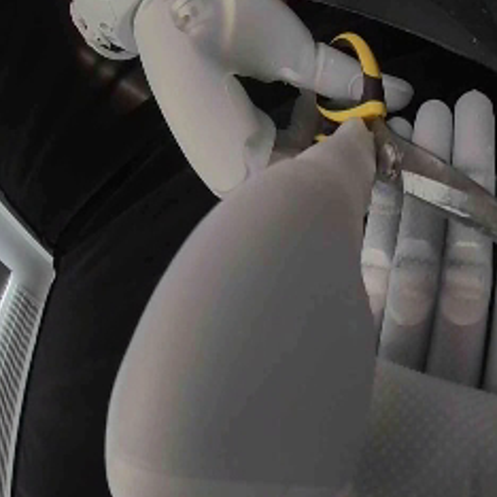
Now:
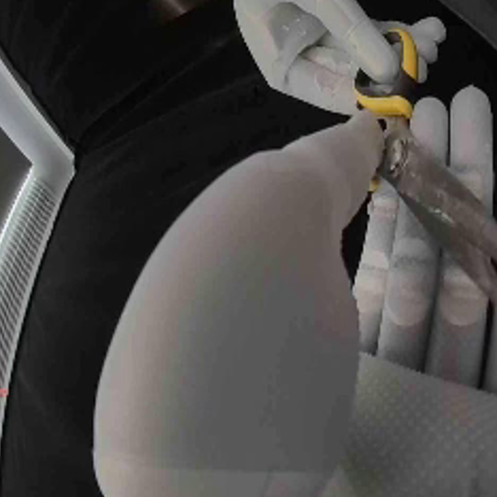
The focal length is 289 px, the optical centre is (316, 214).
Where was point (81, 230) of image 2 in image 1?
[66, 332]
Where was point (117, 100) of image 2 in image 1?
[90, 197]
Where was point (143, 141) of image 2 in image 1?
[119, 233]
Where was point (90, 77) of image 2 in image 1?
[61, 176]
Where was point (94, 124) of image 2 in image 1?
[70, 223]
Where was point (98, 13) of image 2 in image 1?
[63, 111]
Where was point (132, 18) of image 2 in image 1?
[97, 111]
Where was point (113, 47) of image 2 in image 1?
[81, 143]
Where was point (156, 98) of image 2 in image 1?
[127, 189]
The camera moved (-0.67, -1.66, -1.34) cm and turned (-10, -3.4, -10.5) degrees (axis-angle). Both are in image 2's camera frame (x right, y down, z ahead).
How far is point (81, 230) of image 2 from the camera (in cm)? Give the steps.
In image 1: (66, 332)
Lens distortion: too large to triangulate
Estimated depth ≈ 89.6 cm
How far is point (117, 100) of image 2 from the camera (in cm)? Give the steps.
In image 1: (90, 197)
Lens distortion: too large to triangulate
Estimated depth ≈ 112.8 cm
